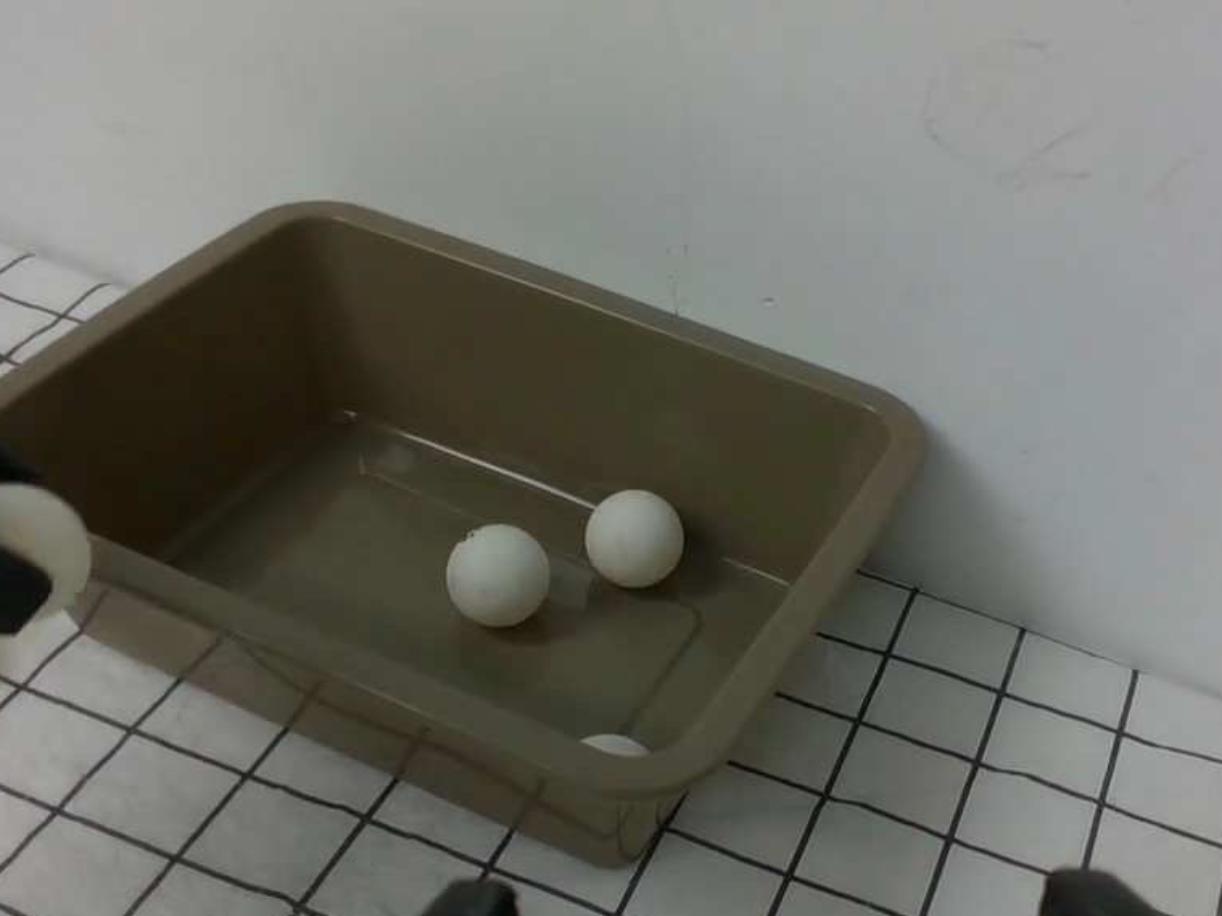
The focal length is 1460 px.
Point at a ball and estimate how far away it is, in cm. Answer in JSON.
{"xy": [493, 561], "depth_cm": 55.6}
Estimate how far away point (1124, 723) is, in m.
0.571
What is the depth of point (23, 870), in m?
0.477
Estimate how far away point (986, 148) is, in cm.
48.3
